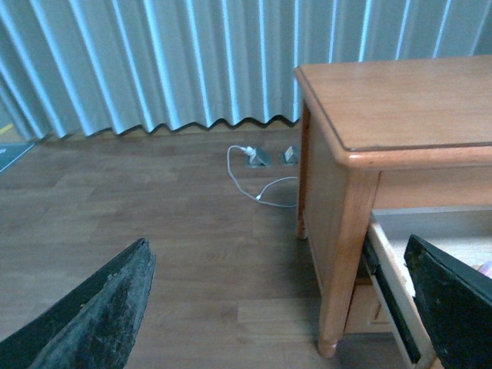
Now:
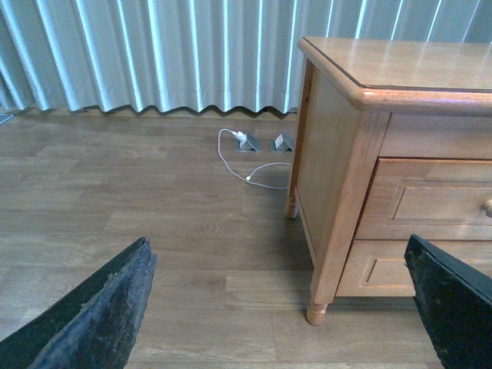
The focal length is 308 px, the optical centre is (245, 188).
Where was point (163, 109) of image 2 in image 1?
[173, 127]
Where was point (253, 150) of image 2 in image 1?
[263, 165]
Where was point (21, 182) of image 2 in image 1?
[43, 215]
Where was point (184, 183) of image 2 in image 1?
[195, 206]
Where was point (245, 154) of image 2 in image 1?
[255, 170]
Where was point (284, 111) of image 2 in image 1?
[293, 119]
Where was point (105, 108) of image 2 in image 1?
[118, 131]
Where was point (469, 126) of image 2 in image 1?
[466, 176]
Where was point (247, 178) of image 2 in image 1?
[258, 197]
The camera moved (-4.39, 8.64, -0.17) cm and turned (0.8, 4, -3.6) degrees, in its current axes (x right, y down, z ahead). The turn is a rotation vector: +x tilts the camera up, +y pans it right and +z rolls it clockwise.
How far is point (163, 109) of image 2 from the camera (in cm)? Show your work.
Same point in image 1: (173, 127)
Lens distortion: small
Without the rotation = (173, 127) rotated by (-0.8, -4, 3.6) degrees = (154, 125)
Shift in y = 125 - 109 = 16 px
Pixels from centre = 125 - 188 = -63 px
Depth = (focal length * move down - pixels from centre * move ahead) / shift = (308 * 8.64 - (-63) * (-0.17)) / 16 = (2661.12 - 10.71) / 16 = 2650.41 / 16 = 165.7 cm
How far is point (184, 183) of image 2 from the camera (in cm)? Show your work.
Same point in image 1: (195, 206)
Lens distortion: small
Without the rotation = (195, 206) rotated by (-0.8, -4, 3.6) degrees = (171, 207)
Shift in y = 207 - 183 = 24 px
Pixels from centre = 207 - 188 = 19 px
Depth = (focal length * move down - pixels from centre * move ahead) / shift = (308 * 8.64 - 19 * (-0.17)) / 24 = (2661.12 - (-3.23)) / 24 = 2664.35 / 24 = 111.0 cm
